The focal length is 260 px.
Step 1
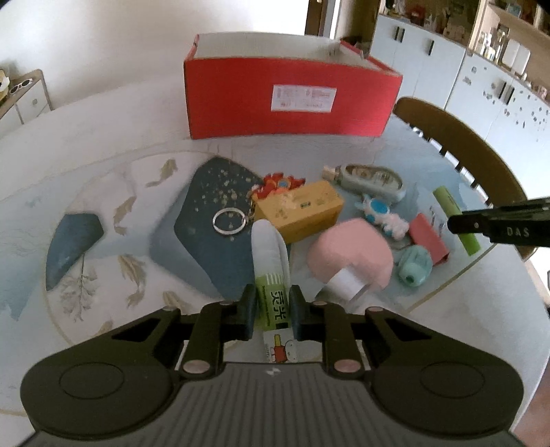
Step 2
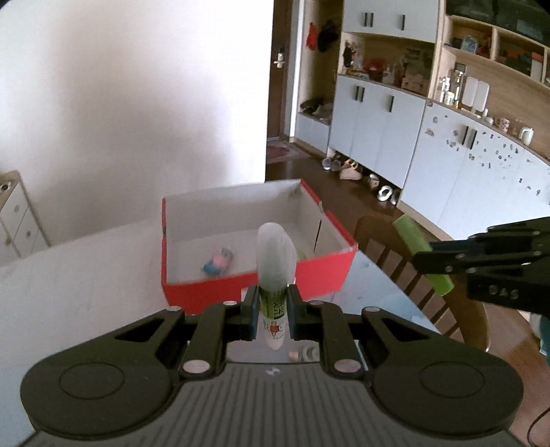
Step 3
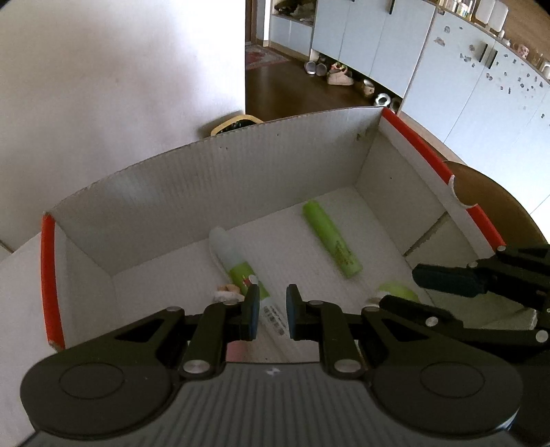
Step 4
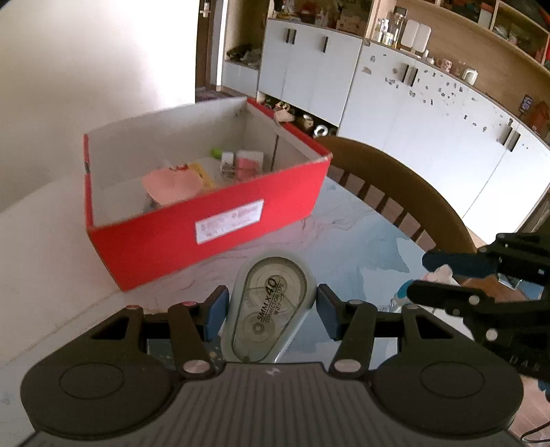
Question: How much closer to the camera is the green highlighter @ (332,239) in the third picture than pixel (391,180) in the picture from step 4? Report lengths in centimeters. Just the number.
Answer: 27.2

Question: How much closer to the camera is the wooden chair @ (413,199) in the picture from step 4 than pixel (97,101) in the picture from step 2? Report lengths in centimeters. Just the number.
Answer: 31.0

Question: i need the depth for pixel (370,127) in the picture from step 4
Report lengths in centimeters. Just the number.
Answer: 177.0

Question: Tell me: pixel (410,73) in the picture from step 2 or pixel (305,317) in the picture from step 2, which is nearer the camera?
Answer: pixel (305,317) in the picture from step 2

